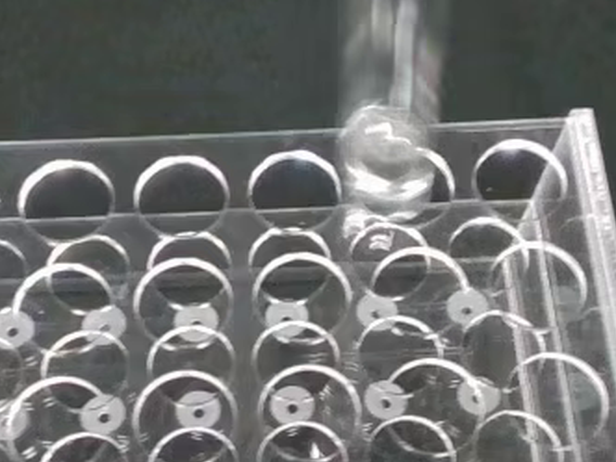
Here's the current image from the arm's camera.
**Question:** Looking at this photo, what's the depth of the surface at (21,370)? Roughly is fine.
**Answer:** Close to 28 centimeters.

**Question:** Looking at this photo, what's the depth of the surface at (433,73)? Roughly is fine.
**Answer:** Close to 34 centimeters.

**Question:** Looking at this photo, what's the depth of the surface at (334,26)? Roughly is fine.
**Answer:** Close to 35 centimeters.

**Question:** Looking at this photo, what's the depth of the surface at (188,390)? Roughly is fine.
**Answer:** Close to 28 centimeters.

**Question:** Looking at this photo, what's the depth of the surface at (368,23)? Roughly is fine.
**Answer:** Close to 35 centimeters.

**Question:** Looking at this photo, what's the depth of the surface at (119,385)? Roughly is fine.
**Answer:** Close to 28 centimeters.

